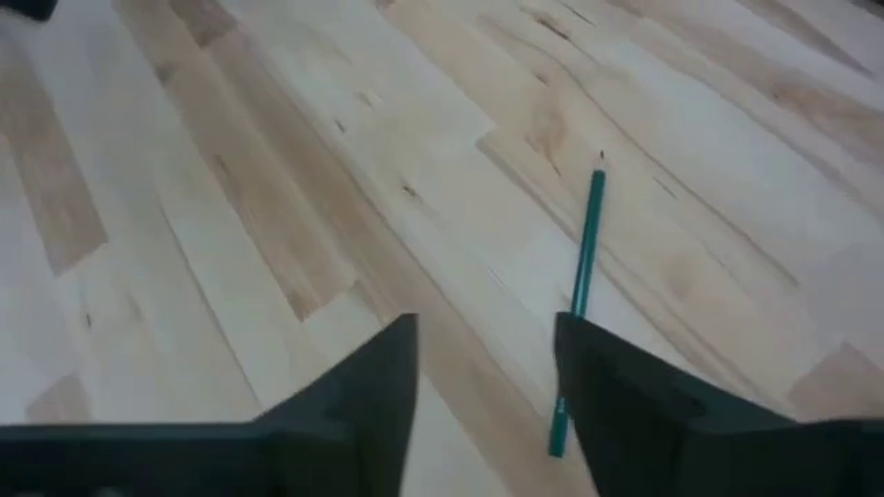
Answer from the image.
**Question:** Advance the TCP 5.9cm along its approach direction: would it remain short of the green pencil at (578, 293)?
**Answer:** Yes

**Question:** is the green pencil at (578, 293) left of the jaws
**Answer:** No

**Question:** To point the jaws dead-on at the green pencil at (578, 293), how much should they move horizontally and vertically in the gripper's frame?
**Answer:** 6.3cm to the right / 5.3cm down

